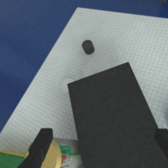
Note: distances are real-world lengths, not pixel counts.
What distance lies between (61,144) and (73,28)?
13.88 inches

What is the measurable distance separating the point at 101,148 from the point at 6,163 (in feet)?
0.703

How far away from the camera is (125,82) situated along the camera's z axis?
0.235 meters

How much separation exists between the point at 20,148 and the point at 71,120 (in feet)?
0.454

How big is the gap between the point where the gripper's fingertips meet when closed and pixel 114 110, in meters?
0.111

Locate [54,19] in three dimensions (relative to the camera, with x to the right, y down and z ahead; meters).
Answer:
(-0.356, -0.788, 1.777)

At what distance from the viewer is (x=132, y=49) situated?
349mm

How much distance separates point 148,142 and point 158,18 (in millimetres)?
317

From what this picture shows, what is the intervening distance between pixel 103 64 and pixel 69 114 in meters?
0.146

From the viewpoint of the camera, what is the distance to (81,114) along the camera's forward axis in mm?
238

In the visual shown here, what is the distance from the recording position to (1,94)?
1.564 metres

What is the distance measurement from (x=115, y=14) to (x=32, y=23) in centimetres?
175.5

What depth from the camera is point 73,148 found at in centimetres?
21.8

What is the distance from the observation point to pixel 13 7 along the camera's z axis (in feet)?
7.113

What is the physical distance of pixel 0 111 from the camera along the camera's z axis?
1.480 metres

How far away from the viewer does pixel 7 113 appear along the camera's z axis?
4.733 ft

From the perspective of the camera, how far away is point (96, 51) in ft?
1.246

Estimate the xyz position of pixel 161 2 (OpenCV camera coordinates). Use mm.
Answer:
(771, -810, 1392)

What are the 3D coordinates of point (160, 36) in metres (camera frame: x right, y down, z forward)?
(0.185, -0.115, 0.339)
